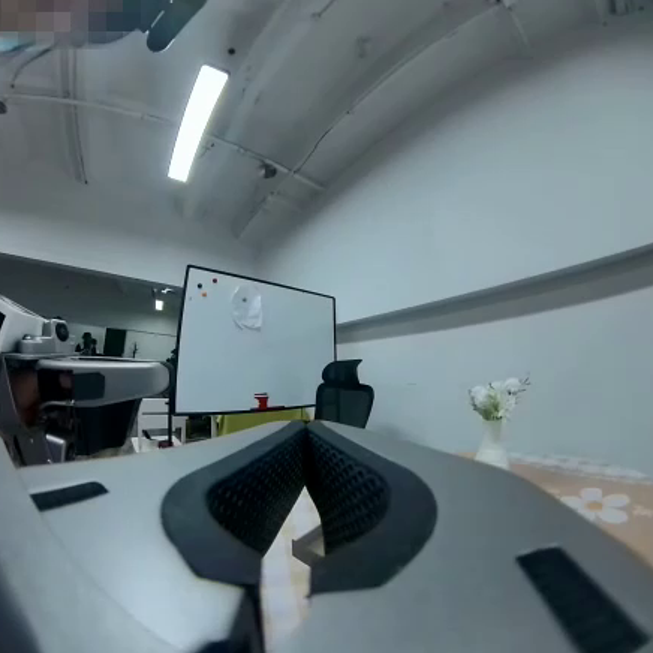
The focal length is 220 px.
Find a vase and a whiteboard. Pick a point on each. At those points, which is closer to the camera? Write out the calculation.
Vase: at (491, 453), depth ≈ 44.7 cm
Whiteboard: at (226, 361), depth ≈ 134.0 cm
Compare the depths: 44.7 < 134.0
Closer to the camera: vase
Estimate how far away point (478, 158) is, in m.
1.055
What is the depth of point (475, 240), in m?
1.083
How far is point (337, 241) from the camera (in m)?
2.085
